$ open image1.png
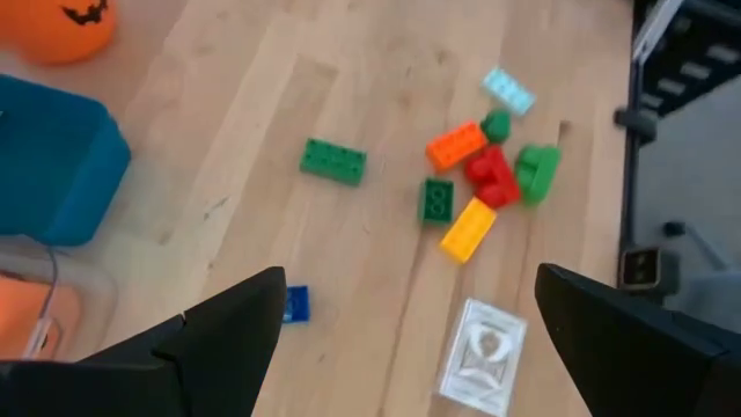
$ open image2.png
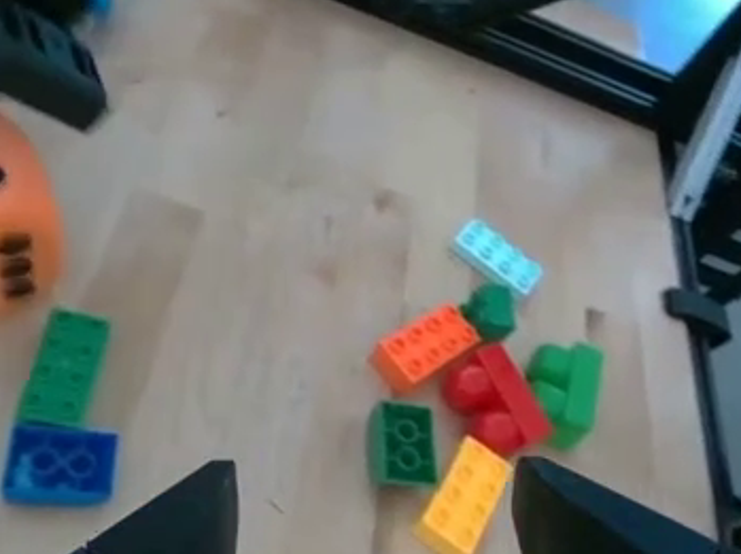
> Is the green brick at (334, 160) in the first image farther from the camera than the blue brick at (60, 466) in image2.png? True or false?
true
